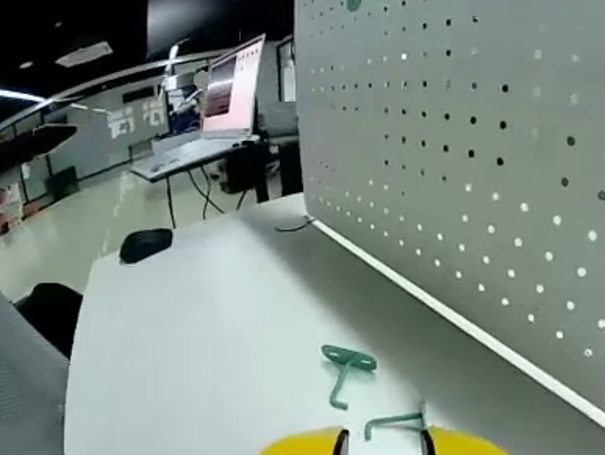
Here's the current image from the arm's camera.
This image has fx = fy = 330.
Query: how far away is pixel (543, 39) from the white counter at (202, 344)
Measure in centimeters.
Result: Roughly 35.7 cm.
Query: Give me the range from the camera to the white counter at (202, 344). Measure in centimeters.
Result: It's 29.0 cm away.
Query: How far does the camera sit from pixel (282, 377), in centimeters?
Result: Roughly 24.0 cm.
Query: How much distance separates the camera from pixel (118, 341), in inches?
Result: Somewhere near 12.1 in.
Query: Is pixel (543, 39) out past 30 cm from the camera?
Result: No.
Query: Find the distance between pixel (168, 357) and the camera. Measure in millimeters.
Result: 279 mm or so.
